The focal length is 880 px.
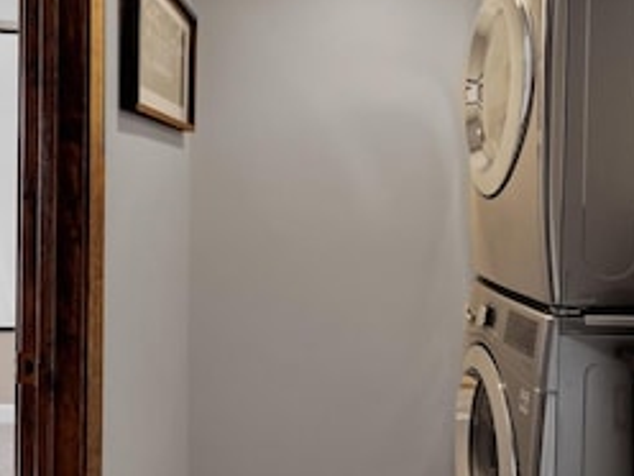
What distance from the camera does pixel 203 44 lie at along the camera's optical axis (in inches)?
115

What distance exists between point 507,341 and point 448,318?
794 mm

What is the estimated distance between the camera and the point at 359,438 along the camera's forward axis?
3.00m

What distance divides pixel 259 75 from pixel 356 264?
71 cm

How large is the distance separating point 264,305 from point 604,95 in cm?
145

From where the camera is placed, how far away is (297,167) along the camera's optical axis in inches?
116

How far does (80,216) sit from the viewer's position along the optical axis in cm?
166

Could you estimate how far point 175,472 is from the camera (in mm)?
2755

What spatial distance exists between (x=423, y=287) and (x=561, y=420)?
1064 millimetres

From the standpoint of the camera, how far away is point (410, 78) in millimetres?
2918

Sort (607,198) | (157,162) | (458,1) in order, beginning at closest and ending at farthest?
1. (607,198)
2. (157,162)
3. (458,1)

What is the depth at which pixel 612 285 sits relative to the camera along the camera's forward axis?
6.29 ft

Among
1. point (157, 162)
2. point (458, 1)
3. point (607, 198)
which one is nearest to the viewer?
point (607, 198)

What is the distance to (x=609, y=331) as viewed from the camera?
1.92 metres

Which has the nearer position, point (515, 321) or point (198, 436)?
point (515, 321)

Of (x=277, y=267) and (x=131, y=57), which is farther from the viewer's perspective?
(x=277, y=267)

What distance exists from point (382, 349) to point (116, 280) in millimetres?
1253

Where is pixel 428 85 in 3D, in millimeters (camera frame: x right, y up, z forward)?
(375, 513, 2915)

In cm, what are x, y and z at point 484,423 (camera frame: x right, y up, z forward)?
(47, -51, 245)

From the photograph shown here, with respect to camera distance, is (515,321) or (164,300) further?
(164,300)

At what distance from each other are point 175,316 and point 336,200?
0.66 m

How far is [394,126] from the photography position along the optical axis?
293 centimetres

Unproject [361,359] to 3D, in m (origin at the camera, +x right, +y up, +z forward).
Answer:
(0.15, -0.41, 2.98)
